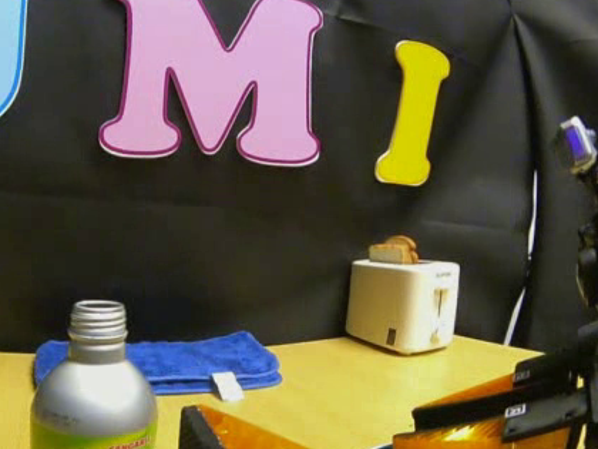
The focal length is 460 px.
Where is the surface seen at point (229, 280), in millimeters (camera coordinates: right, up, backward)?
(-112, -103, -747)

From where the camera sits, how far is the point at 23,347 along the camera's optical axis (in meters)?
0.58

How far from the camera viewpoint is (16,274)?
55.3 cm

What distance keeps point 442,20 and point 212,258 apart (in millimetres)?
825

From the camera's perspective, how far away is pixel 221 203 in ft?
2.33

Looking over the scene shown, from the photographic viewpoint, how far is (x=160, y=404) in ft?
1.62

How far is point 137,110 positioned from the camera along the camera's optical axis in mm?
611

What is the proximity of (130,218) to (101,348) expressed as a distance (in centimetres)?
47.7

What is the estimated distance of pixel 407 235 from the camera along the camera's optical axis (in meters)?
0.96

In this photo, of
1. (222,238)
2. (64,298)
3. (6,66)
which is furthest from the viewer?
(222,238)

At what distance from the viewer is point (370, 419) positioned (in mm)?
528

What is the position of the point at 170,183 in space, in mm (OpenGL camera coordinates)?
(-192, 70, -659)

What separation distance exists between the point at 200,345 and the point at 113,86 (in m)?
0.48

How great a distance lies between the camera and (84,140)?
0.58m

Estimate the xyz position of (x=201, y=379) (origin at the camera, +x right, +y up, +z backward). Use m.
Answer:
(-0.114, -0.235, -0.573)

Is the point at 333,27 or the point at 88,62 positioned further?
the point at 333,27

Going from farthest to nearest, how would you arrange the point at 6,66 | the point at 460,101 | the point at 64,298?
the point at 460,101
the point at 64,298
the point at 6,66

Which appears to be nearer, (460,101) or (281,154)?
(281,154)

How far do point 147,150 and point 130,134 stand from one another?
37 mm

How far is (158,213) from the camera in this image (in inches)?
25.87

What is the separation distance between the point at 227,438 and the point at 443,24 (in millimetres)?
1103

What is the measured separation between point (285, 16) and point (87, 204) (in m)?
0.50

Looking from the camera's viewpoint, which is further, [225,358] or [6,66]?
[225,358]
